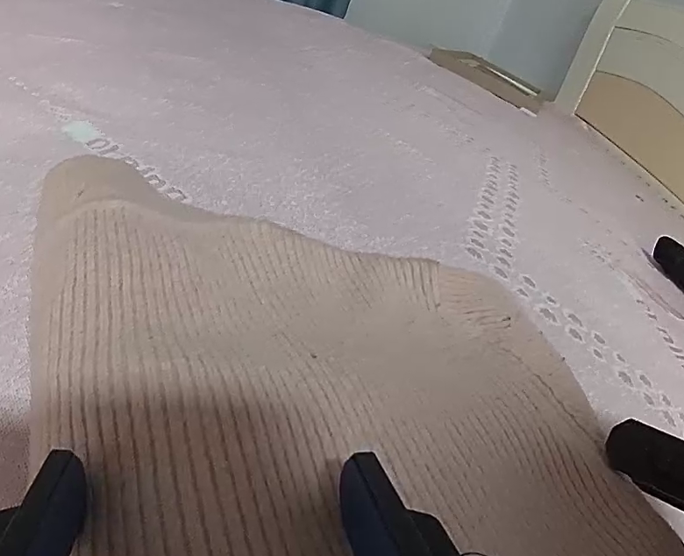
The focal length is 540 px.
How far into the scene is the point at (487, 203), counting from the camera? about 21.2 in
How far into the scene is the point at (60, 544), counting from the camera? about 3.1 in
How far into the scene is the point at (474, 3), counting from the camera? about 83.5 in
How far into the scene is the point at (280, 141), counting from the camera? about 17.7 in
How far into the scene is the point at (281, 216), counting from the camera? about 13.5 in
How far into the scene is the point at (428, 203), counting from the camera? about 18.5 in
